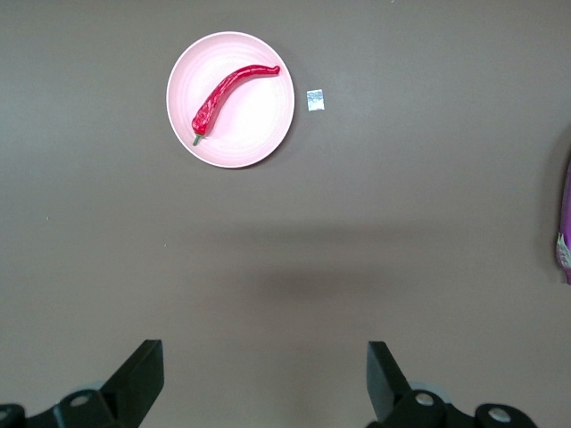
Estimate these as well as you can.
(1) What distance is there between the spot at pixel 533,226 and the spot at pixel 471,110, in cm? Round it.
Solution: 20 centimeters
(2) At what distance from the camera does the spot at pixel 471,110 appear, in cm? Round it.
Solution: 50 centimeters
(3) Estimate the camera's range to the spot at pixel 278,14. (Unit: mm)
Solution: 514 millimeters
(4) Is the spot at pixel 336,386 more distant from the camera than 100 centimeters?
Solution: no
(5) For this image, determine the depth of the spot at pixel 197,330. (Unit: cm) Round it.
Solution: 62 centimeters
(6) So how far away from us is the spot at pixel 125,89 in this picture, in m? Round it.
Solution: 0.56 meters
